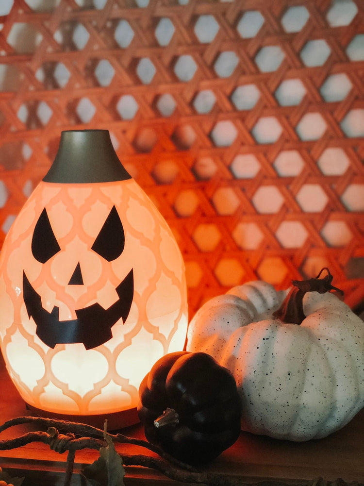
The nearer to the camera, of the black pumpkin stem at pixel (298,294) and the black pumpkin at pixel (190,407), is the black pumpkin.
Width-wise, the black pumpkin at pixel (190,407) comes in at 79 mm.
The object referred to as the triangular eye decal at pixel (110,237) is roughly 38 mm long.
Measured across, the black vinyl face decal at pixel (91,315) comes to 78 mm.
